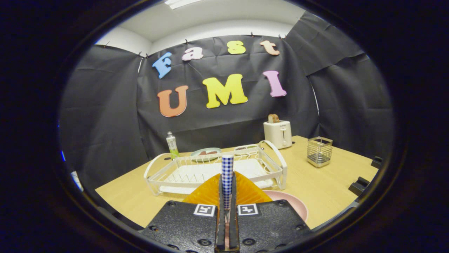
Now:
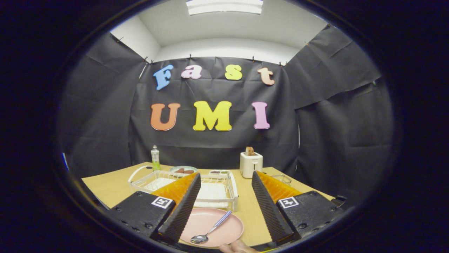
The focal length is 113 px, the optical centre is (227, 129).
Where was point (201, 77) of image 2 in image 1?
[204, 56]
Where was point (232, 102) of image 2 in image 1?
[242, 74]
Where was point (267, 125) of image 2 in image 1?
[284, 92]
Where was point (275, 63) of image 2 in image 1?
[274, 36]
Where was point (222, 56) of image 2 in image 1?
[220, 36]
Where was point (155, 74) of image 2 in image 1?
[154, 65]
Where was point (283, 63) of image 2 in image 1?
[282, 36]
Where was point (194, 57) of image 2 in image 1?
[191, 41]
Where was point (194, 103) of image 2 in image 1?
[203, 81]
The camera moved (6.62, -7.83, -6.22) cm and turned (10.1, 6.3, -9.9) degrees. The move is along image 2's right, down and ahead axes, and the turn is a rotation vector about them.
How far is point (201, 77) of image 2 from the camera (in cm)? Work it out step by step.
Match in image 1: (204, 56)
Lens distortion: too large to triangulate
Depth by eye ≈ 104.6 cm
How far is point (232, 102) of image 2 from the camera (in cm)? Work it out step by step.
Match in image 1: (242, 74)
Lens distortion: too large to triangulate
Depth by eye ≈ 105.8 cm
